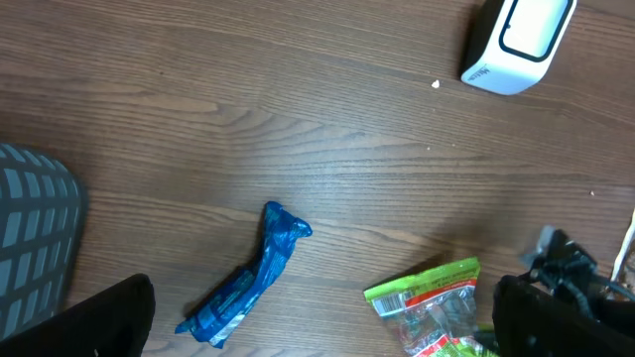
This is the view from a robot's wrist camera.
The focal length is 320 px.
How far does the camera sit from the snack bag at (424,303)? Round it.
In camera coordinates, the snack bag at (424,303) has a depth of 41 centimeters.
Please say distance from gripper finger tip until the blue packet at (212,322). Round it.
The distance separating the blue packet at (212,322) from the fingertips is 30 centimeters.
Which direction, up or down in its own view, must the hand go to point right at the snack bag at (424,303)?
For the jaws to point directly at the snack bag at (424,303), the camera frame direction is down.
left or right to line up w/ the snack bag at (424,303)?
The lateral correction needed for the snack bag at (424,303) is to the right.
